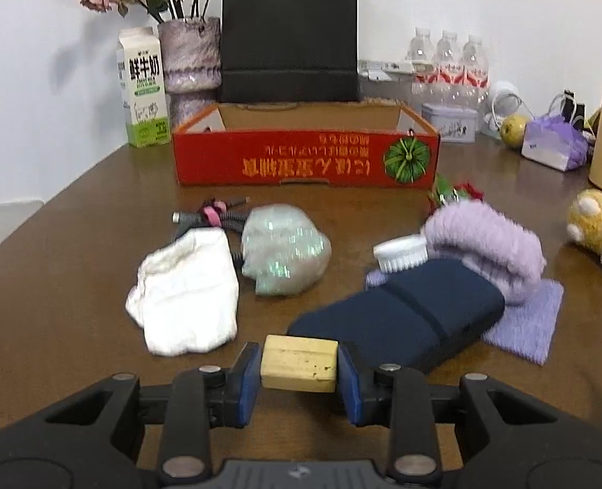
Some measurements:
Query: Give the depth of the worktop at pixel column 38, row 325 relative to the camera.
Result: 248 mm
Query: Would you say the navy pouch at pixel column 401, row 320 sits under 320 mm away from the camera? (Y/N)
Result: Y
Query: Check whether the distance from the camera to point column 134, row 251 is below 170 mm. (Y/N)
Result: N
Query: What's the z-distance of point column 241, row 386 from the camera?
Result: 104 mm
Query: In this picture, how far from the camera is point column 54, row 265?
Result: 327 mm
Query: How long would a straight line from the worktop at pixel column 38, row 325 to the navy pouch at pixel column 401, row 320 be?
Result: 259 mm
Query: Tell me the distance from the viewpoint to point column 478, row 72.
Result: 739 mm
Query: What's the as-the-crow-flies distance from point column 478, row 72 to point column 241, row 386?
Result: 858 mm
